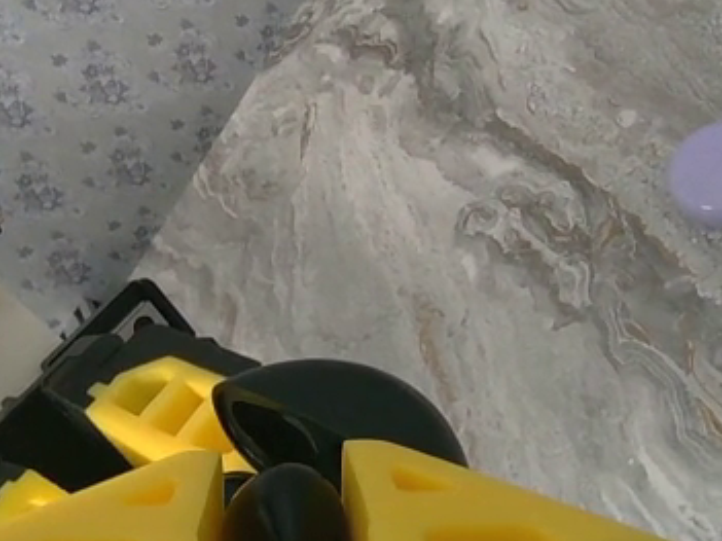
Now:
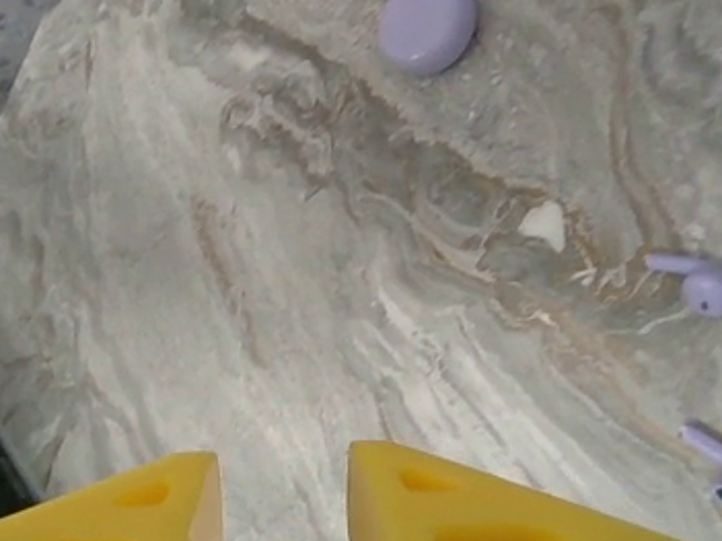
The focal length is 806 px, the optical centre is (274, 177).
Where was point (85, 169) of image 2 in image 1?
[291, 239]
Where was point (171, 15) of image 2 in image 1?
[406, 101]
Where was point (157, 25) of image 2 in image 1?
[388, 109]
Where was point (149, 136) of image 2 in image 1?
[369, 221]
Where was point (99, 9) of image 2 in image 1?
[322, 79]
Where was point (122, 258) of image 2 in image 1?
[326, 341]
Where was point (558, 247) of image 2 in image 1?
out of view
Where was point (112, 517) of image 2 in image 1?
on the gripper
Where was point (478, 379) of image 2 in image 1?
out of view
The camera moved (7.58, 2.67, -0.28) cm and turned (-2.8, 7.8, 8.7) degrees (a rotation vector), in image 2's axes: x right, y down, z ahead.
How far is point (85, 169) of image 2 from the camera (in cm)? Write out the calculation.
Match in image 1: (291, 239)
Lens distortion: small
Corrected for the turn = (291, 239) rotated by (2.8, -7.8, -8.7) degrees = (188, 205)
Disparity in x = 188 - 85 = 103 px
Pixels from centre = 188 - 274 = -86 px
Depth = (focal length * move right - pixels from centre * move ahead) / disparity = (806 * 7.58 - (-86) * (-0.28)) / 103 = (6109.48 - 24.08) / 103 = 6085.4 / 103 = 59.1 cm
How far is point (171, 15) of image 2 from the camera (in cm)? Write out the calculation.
Match in image 1: (406, 101)
Lens distortion: small
Corrected for the turn = (406, 101) rotated by (2.8, -7.8, -8.7) degrees = (280, 52)
Disparity in x = 280 - 171 = 109 px
Pixels from centre = 280 - 274 = 6 px
Depth = (focal length * move right - pixels from centre * move ahead) / disparity = (806 * 7.58 - 6 * (-0.28)) / 109 = (6109.48 - (-1.68)) / 109 = 6111.16 / 109 = 56.1 cm
